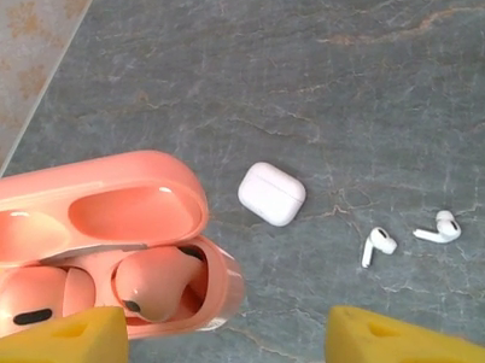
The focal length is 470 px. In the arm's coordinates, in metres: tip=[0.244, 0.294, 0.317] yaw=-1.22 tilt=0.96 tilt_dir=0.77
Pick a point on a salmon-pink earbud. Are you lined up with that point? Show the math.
Salmon-pink earbud: pixel (153, 279)
Where the gripper would land if lowered vertically: (437, 335)
Offset right in the picture ≈ -0.015 m
Offset up in the picture ≈ 0.010 m
Picture right, in the arm's axes = (cos(yaw), sin(yaw)) = (cos(-1.22), sin(-1.22)) = (0.344, -0.939)
Picture up, in the arm's axes = (-sin(yaw), cos(yaw)) = (0.939, 0.344)
Move = offset right * picture right + offset up * picture up = -0.015 * (0.344, -0.939) + 0.010 * (0.939, 0.344) = (0.004, 0.018) m
Goal = tip + move = (0.244, 0.294) + (0.004, 0.018) = (0.248, 0.312) m
Distance to move = sqrt(0.004^2 + 0.018^2) = 0.018 m
Lined up (within 0.02 m)? 0.018 < 0.02, so yes
